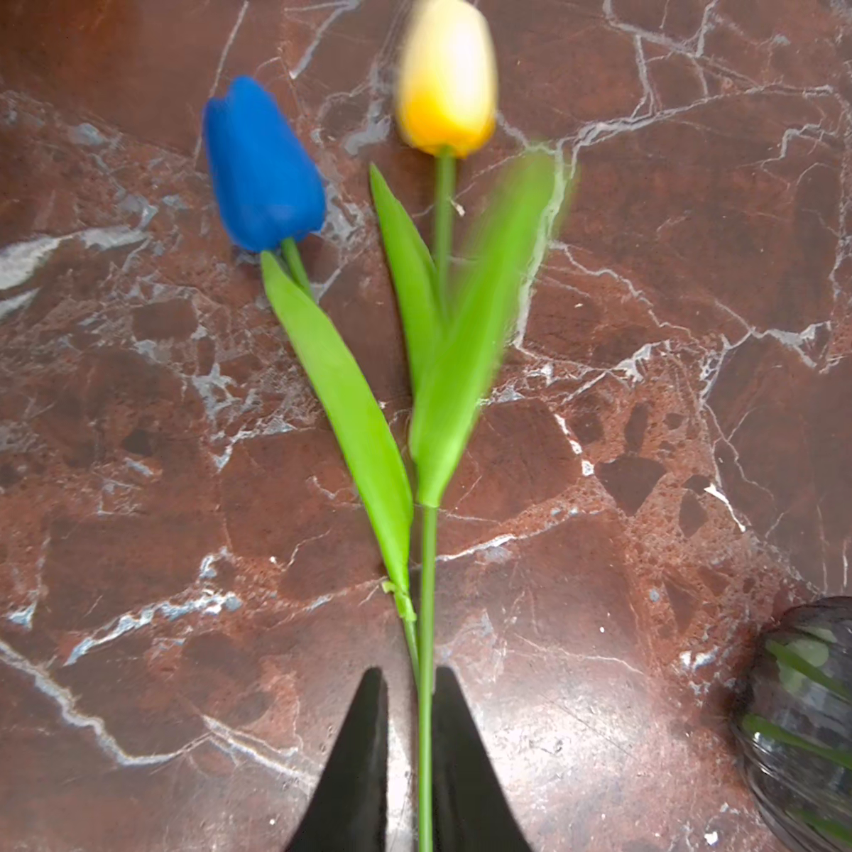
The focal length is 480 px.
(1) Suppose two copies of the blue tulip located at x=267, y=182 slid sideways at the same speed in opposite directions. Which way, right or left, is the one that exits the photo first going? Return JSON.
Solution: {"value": "left"}
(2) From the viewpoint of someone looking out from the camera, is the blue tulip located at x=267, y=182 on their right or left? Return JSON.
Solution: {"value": "left"}
